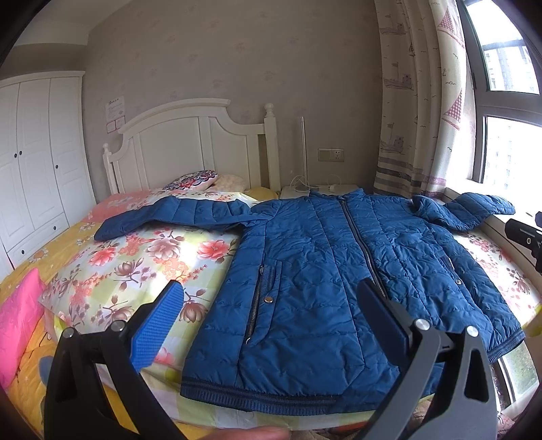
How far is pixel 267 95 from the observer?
3.781 ft

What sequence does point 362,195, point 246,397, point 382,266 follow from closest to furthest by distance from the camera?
1. point 246,397
2. point 382,266
3. point 362,195

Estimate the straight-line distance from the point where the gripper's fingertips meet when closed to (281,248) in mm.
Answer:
281

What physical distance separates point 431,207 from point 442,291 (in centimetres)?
32.7

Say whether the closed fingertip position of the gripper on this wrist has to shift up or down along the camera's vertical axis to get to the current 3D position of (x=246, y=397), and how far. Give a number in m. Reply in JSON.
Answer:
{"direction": "down", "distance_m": 0.136}

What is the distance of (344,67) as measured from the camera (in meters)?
1.013

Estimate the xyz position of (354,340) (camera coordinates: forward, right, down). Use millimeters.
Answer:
(202, 97, 135)

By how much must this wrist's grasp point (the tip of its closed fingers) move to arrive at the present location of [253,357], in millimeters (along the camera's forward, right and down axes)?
(67, -19, 114)

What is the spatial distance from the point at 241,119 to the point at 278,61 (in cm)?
47.8

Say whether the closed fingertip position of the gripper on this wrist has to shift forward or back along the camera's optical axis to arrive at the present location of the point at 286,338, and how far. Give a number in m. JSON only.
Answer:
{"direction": "forward", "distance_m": 0.091}

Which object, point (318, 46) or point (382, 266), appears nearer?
point (382, 266)

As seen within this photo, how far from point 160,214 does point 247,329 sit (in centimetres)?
36.9

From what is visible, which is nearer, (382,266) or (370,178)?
(382,266)

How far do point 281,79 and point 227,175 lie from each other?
73.0cm

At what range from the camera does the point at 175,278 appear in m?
0.363

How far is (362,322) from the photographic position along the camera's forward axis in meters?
0.226

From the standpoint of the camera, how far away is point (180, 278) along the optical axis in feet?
1.208

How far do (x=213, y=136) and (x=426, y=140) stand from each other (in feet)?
4.018

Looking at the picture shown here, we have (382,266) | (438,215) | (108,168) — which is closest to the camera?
(382,266)

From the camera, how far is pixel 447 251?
32.4cm

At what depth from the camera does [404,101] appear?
790mm

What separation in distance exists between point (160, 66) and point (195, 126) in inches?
24.79

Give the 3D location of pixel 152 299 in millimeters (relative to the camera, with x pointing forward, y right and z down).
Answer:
(295, -200, 128)

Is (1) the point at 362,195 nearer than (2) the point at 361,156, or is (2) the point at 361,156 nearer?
(1) the point at 362,195

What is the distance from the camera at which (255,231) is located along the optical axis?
1.573 ft

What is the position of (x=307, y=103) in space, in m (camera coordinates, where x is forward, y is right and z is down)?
(1.152, 0.229, -0.757)

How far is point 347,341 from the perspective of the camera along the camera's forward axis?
0.665ft
